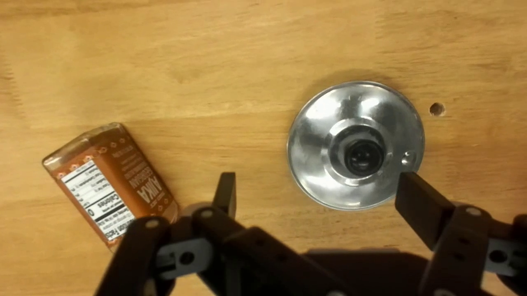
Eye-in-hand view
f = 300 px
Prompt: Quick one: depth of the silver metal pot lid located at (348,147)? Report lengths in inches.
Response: 7.4

